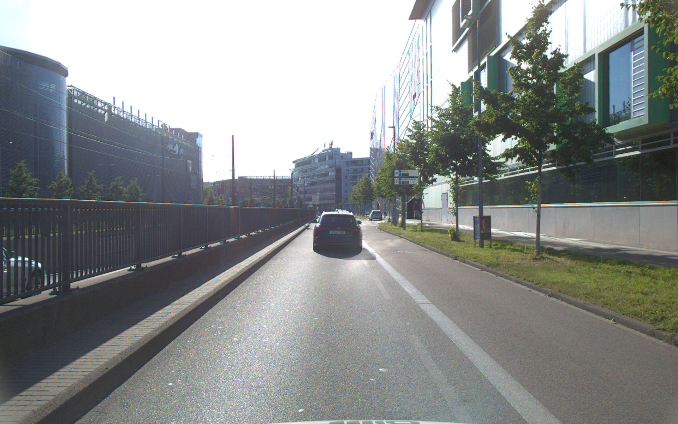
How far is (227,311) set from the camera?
8642mm

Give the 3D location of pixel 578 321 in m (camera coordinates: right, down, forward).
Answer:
(3.33, 1.52, 8.11)

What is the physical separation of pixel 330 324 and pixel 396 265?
850 cm

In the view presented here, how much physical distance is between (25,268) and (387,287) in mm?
7173

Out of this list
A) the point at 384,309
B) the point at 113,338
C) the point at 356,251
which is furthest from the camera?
the point at 356,251

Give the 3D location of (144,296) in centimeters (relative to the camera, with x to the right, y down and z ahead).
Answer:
(-301, 126, 856)

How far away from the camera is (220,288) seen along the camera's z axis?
997 centimetres

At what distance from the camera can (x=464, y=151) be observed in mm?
26520

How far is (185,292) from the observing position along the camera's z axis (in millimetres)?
9489

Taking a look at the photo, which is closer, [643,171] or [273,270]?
[273,270]

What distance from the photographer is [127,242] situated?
8429 millimetres

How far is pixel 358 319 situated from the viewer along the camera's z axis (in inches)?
321

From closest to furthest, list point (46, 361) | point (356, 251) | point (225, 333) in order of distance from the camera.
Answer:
point (46, 361) < point (225, 333) < point (356, 251)

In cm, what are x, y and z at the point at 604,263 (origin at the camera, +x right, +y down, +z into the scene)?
(652, 132, 1431)

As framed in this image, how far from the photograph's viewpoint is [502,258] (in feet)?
55.4

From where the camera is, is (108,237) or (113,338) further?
(108,237)

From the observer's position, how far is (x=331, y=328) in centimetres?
753

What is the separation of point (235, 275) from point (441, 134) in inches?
643

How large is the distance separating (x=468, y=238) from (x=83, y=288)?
913 inches

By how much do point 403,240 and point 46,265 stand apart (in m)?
24.9

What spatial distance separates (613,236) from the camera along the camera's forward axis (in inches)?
871

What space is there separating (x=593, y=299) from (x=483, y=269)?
5.68 meters

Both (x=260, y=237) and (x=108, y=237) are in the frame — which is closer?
(x=108, y=237)
